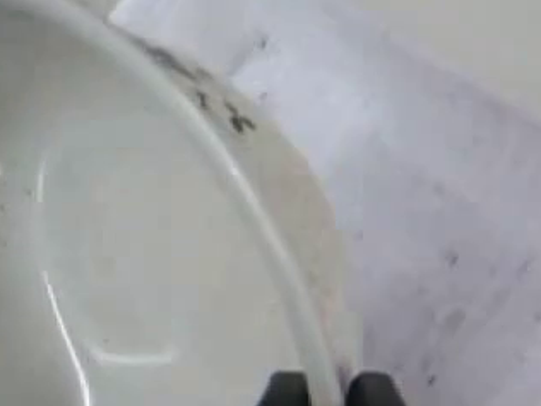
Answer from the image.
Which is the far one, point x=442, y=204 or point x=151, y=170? point x=442, y=204
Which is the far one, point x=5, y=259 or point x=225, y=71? point x=225, y=71
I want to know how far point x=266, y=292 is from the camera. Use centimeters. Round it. around 17 cm
